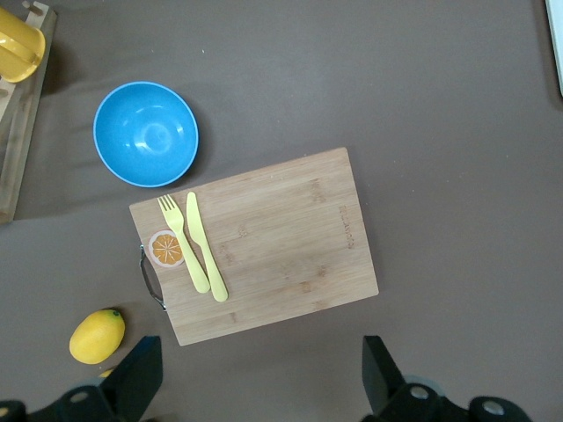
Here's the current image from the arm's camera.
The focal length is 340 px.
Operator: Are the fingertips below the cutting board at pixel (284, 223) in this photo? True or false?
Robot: true
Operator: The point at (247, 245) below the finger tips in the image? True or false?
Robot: false
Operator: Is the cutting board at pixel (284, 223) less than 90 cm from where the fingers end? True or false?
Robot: true
